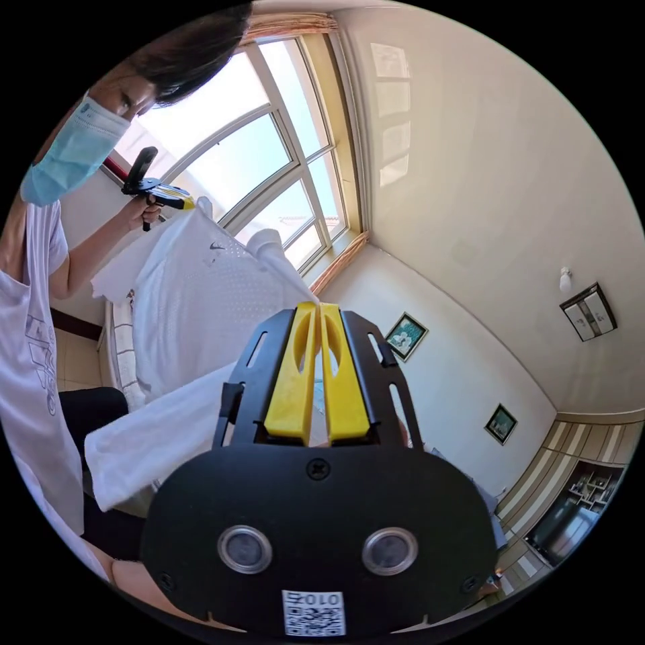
Estimate the distance between the camera and point (486, 379).
a. 2.04 m b. 3.73 m
a
Point (437, 258) and point (238, 174): distance?
a. 1.19 m b. 2.53 m
b
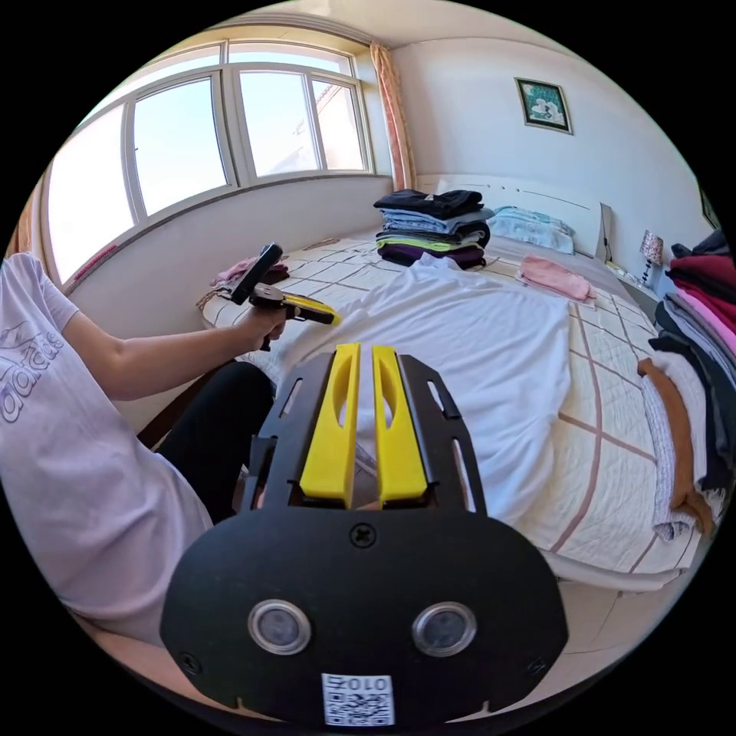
Estimate the distance between the camera and point (457, 438).
a. 0.07 m b. 0.04 m
a
Point (336, 210) and point (457, 438): distance?
a. 0.41 m b. 1.75 m c. 0.67 m d. 1.08 m
b
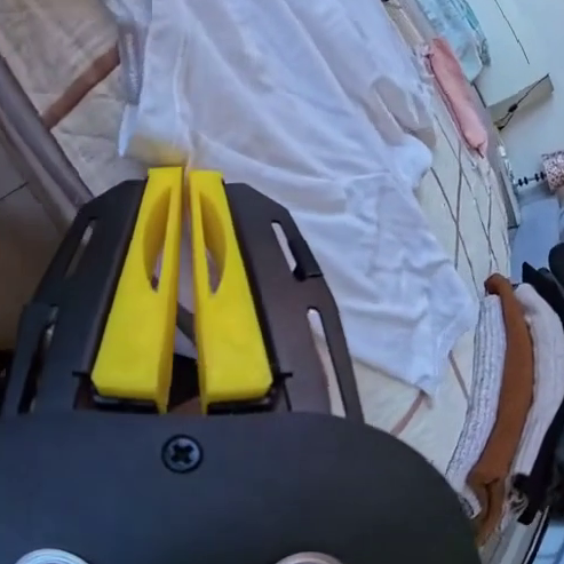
Estimate the distance between the camera and point (33, 76).
a. 0.44 m b. 0.12 m c. 0.23 m
b
Point (105, 153) and point (469, 212): distance?
a. 1.19 m b. 0.56 m c. 0.27 m d. 0.13 m
b
